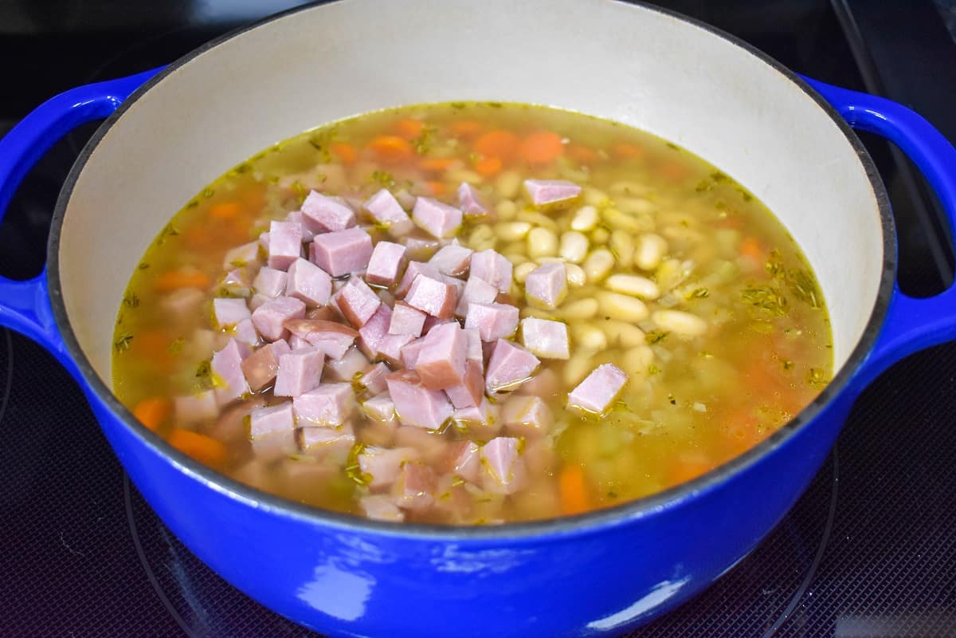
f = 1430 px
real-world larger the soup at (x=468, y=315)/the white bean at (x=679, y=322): the soup
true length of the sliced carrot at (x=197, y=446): 0.019m
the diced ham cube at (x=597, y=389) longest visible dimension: 0.021m
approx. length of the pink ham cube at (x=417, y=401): 0.023m
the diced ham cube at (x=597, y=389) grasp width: 0.012m
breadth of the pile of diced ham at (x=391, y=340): 0.138m
